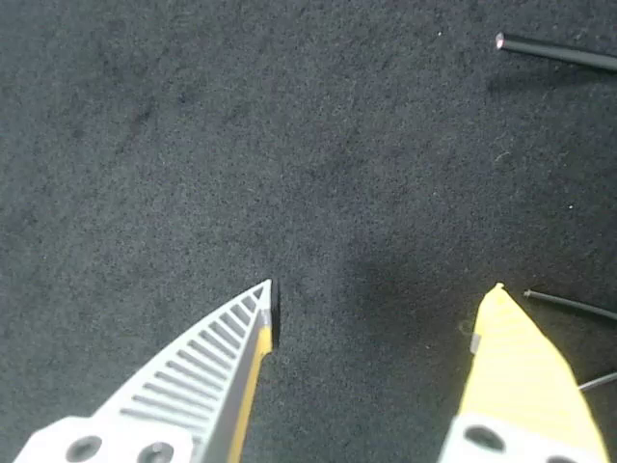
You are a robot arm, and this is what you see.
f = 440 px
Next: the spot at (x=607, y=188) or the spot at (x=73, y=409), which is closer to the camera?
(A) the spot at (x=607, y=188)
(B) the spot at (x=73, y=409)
A
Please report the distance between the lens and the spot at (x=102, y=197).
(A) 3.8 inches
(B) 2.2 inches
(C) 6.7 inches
C
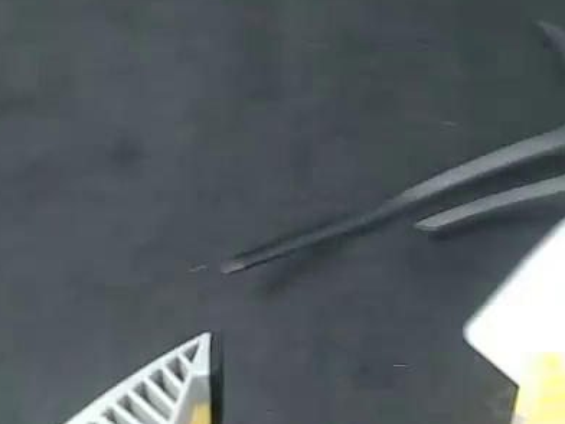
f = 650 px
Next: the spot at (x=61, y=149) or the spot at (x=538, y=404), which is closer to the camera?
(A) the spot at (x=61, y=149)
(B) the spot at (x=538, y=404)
B
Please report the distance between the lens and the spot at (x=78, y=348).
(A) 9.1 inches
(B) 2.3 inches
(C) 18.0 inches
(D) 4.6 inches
A
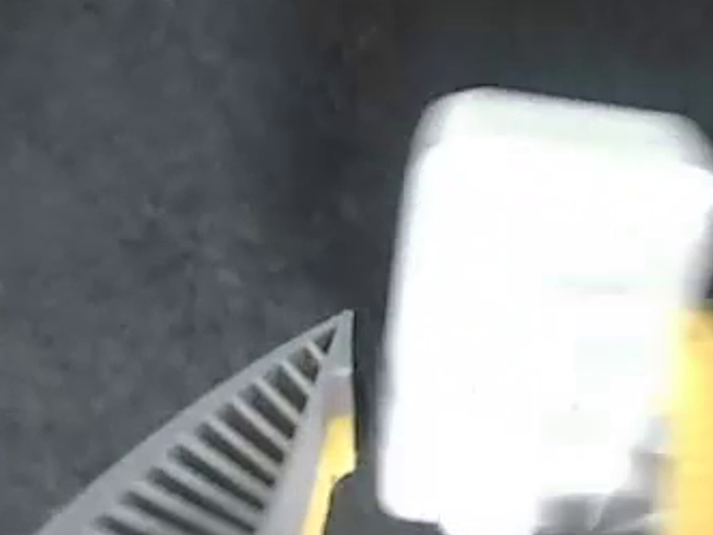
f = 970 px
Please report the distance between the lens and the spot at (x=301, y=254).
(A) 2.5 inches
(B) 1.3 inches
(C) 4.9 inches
C
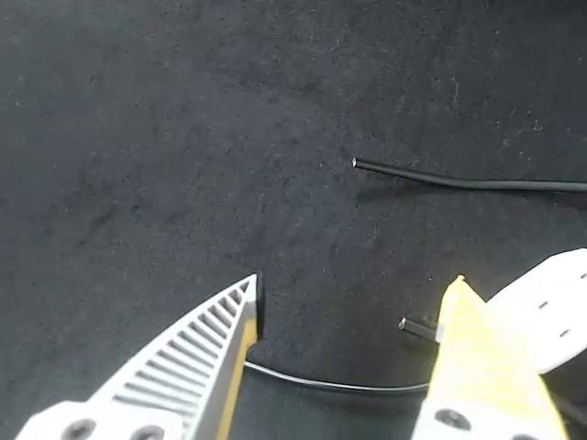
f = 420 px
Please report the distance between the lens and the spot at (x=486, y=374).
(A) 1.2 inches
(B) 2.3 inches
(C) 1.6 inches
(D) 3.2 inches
D
